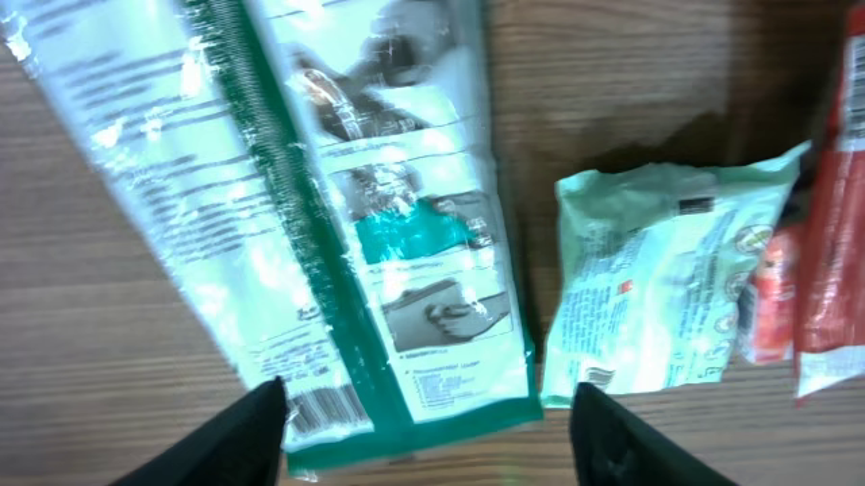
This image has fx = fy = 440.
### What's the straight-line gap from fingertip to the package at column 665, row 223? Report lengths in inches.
4.1 inches

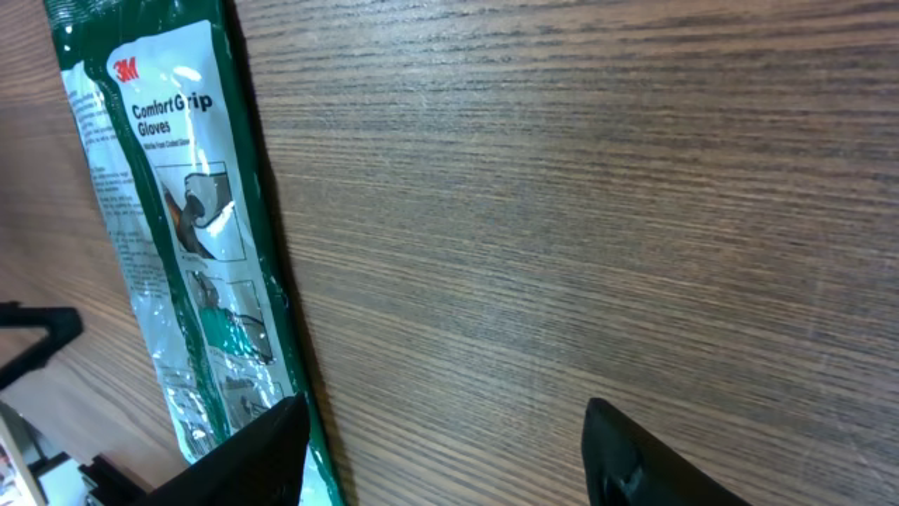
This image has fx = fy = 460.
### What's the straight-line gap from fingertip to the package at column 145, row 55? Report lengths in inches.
7.3 inches

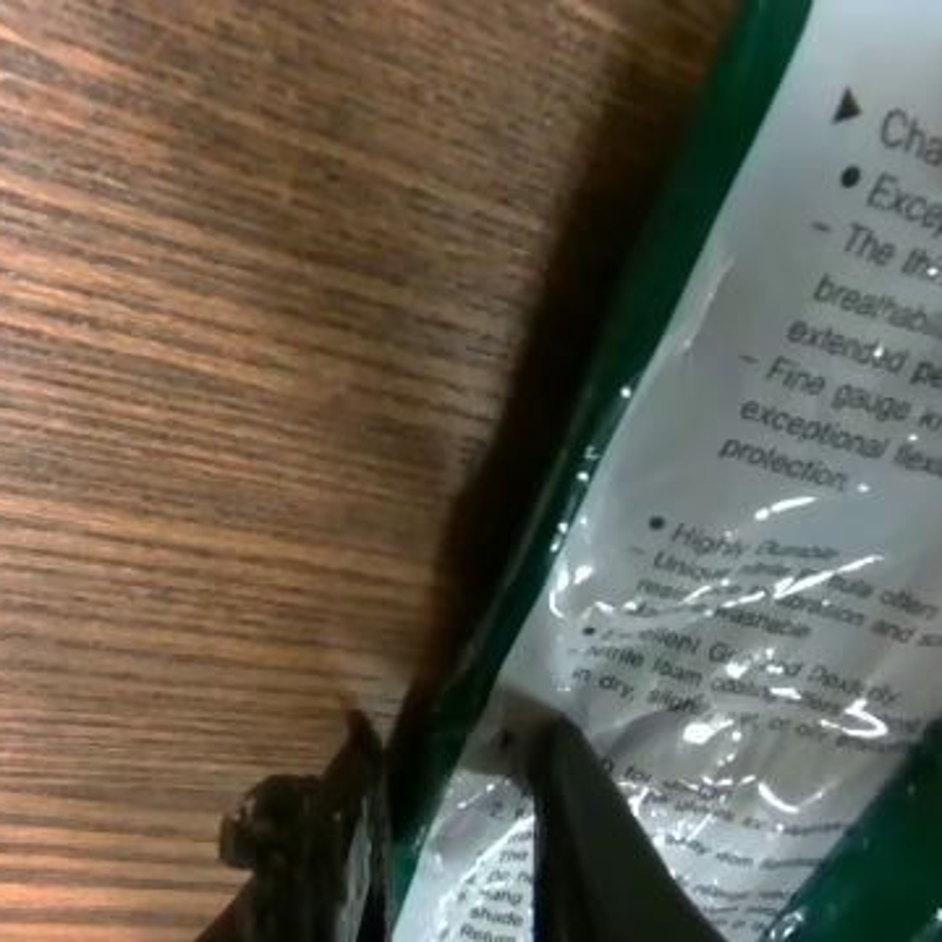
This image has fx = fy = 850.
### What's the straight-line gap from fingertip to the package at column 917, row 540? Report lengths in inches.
2.1 inches

